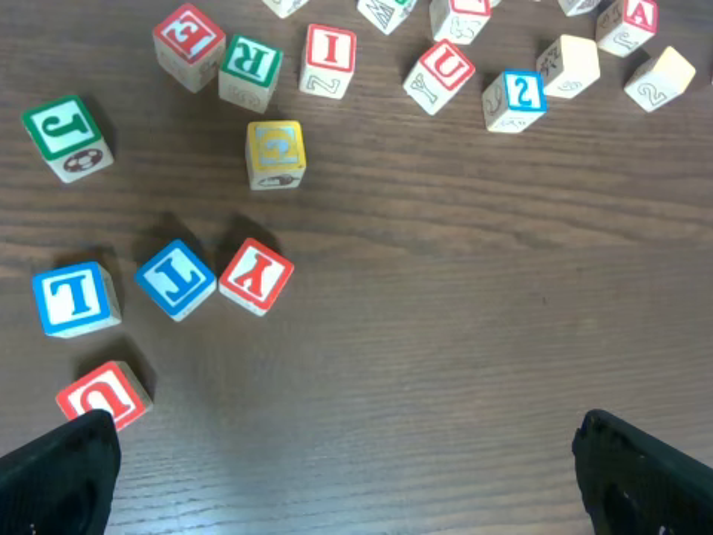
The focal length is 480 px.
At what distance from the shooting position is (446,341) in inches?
12.19

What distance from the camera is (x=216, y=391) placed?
0.267m

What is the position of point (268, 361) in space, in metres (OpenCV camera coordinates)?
(-0.051, 0.054, 0.278)

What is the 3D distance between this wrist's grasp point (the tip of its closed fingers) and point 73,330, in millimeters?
193

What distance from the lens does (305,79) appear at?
0.303 m

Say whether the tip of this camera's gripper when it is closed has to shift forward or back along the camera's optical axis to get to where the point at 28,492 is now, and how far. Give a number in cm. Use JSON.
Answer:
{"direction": "back", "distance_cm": 2.5}

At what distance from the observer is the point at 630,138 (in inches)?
15.14

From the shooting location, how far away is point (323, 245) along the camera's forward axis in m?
0.300

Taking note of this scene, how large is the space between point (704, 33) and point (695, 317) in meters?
0.258

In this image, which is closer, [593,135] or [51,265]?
[51,265]

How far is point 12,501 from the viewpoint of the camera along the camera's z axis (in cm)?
6.7

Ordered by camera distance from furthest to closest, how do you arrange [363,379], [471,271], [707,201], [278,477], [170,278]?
[707,201] > [471,271] > [363,379] > [278,477] > [170,278]

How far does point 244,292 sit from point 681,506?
21.3 cm

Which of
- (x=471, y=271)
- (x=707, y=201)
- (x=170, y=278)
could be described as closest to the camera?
(x=170, y=278)

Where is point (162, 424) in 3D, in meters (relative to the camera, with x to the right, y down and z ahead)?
(-0.105, 0.085, 0.257)

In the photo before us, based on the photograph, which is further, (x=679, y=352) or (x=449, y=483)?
(x=679, y=352)

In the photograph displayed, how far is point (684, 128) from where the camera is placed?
402 millimetres

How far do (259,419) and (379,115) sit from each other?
0.210 m

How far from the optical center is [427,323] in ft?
1.013

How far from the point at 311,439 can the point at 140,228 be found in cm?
15.6

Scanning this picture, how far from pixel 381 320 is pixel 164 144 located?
6.65 inches

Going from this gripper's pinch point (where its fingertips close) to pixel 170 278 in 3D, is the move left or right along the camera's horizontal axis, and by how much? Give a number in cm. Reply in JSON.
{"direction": "left", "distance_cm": 9.1}

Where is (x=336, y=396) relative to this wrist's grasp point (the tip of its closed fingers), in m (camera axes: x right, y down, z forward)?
(-0.008, 0.042, 0.189)

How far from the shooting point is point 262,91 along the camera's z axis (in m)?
0.282

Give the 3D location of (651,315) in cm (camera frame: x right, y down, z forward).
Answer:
(21.5, 3.5, 35.7)

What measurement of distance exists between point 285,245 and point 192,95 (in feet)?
0.363
